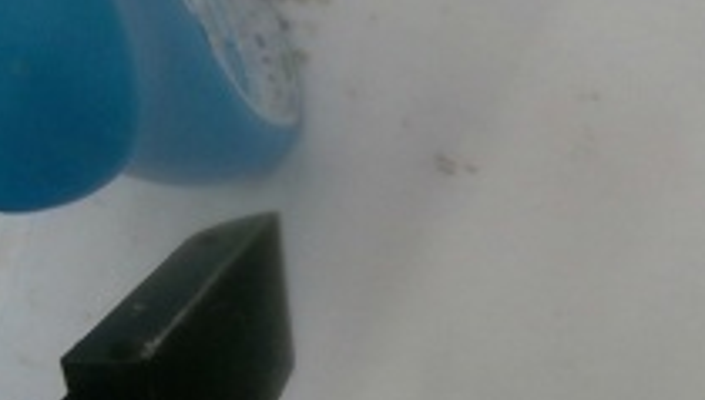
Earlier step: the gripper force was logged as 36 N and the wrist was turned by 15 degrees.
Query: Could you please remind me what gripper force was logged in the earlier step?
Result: It was 36 N.
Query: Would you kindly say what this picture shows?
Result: It shows a blurry close view of a rounded blue object and a dark, angular gripper finger over a pale surface.
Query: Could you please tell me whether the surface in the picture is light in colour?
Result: Yes, the surface is a pale, whitish grey.
Query: What distance separates the point seen at (15, 48) from the camera, in cm? Roughly is fine. Just the number.
Result: 12
Query: Which is farther away in this picture, pixel (159, 42) or pixel (689, 206)?
Result: pixel (689, 206)
Query: Depth of pixel (344, 263) from the viewer, in cm? Roughly is fine. Just the number.
Result: 28
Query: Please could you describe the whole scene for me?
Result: A smooth, rounded blue object with a whitish, speckled part sits at the upper left, partly out of the frame. Below it, a dark, angular piece that looks like a gripper finger reaches in from the bottom edge. The rest of the view is a plain, pale surface with a few small dark marks, and the image is rather blurry.
